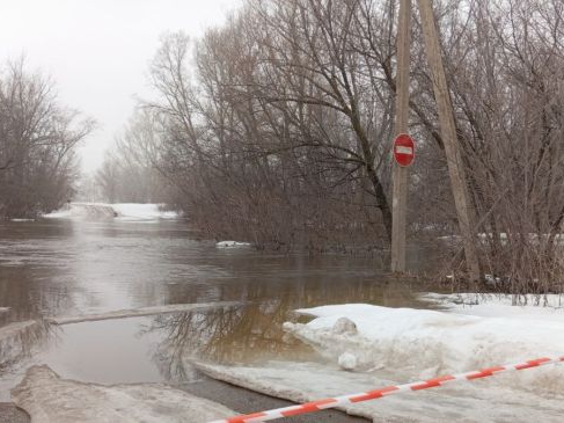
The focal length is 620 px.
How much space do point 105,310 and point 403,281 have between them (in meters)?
5.74

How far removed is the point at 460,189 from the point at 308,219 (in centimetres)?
1079

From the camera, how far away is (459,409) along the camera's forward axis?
470 centimetres

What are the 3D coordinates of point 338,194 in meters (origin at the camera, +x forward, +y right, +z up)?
(20.60, 1.89, 0.58)

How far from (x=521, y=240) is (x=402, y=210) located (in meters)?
2.97

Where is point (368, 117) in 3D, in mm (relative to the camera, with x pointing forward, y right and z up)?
(20798, 2931, 3165)

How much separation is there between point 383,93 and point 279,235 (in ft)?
19.7

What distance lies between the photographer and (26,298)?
1044cm

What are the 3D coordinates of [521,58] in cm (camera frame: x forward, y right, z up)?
(1260, 496, 317)

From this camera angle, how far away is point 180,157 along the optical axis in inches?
1183

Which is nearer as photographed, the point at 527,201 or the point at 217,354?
the point at 217,354

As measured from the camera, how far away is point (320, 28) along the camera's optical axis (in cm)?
1804

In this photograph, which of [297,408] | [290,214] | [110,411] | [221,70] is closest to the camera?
[297,408]

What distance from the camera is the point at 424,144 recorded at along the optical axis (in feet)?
57.0

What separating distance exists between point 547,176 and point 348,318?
14.1ft

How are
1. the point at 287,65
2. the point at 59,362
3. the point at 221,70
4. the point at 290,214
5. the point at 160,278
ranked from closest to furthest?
the point at 59,362
the point at 160,278
the point at 287,65
the point at 290,214
the point at 221,70

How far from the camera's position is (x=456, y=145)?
10.9 meters

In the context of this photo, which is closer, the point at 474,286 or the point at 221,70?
the point at 474,286

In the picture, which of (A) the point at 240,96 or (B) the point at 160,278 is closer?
(B) the point at 160,278

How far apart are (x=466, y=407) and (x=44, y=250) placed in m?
17.7

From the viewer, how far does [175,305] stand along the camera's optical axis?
10031 millimetres

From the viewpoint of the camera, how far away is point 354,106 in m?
18.5

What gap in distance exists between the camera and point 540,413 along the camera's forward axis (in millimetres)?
4547
